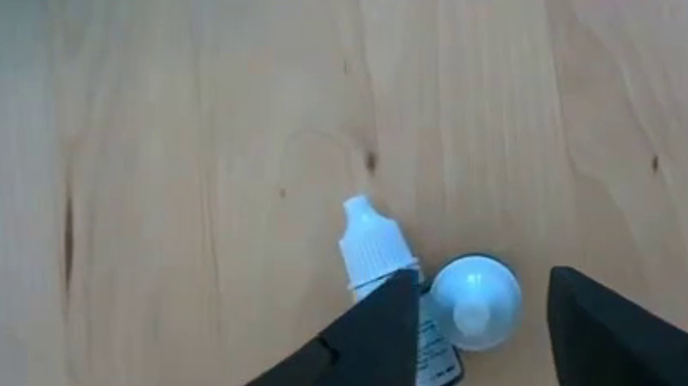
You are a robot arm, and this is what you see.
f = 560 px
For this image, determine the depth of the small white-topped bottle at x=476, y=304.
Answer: Somewhere near 105 millimetres.
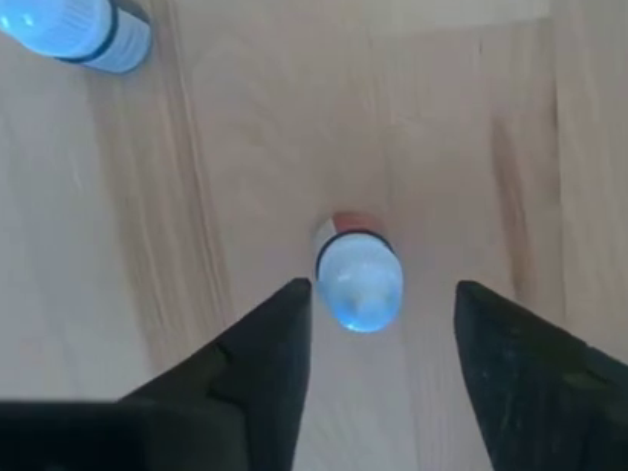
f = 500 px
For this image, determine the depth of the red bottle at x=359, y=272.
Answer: Somewhere near 94 millimetres.
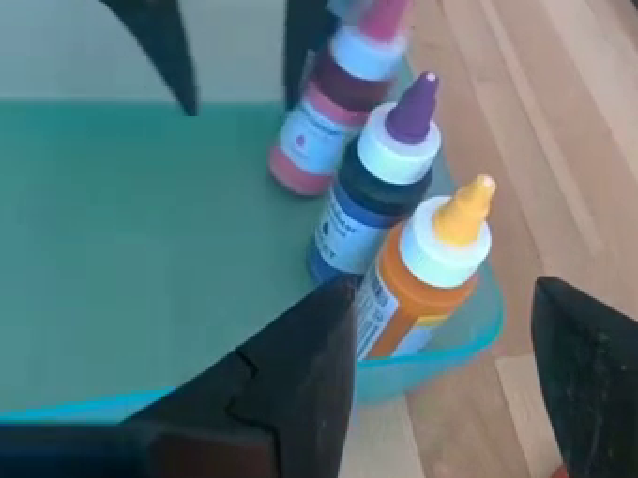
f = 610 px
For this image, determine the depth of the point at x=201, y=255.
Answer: Somewhere near 279 millimetres.
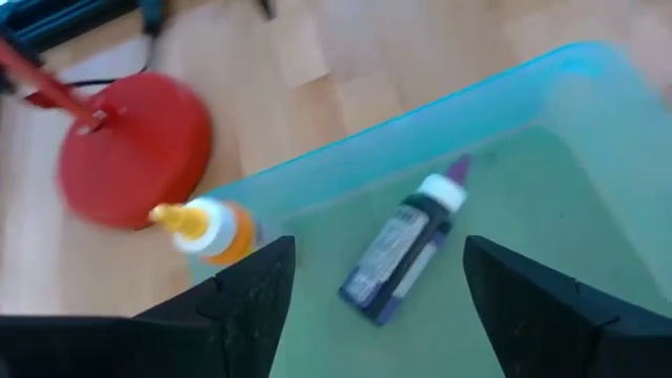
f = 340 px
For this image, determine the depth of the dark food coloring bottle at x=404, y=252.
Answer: Somewhere near 201 millimetres.
